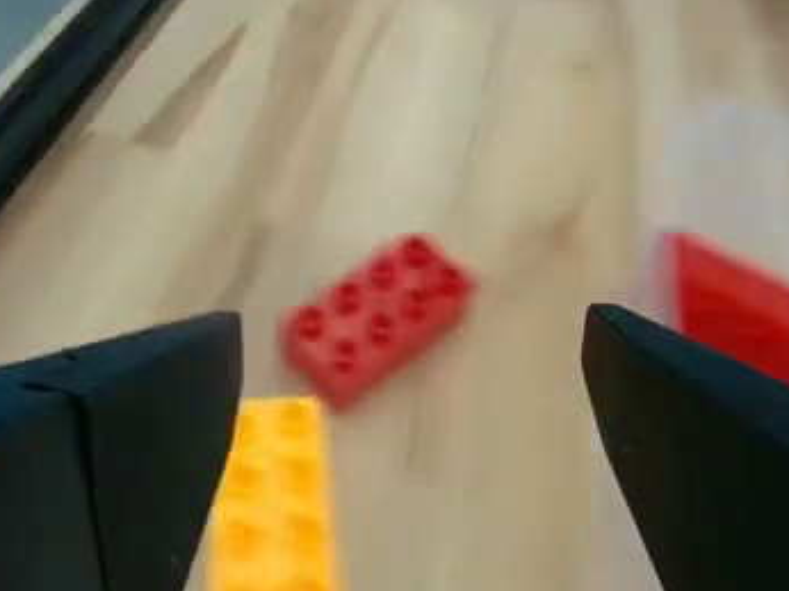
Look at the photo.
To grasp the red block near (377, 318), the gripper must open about 34 millimeters.
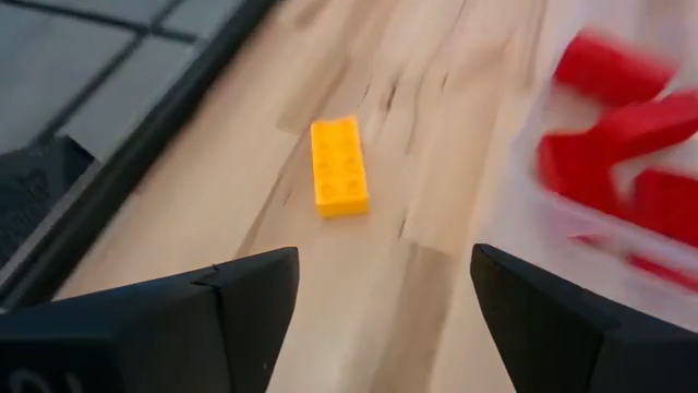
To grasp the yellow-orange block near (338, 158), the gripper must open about 32 millimeters.
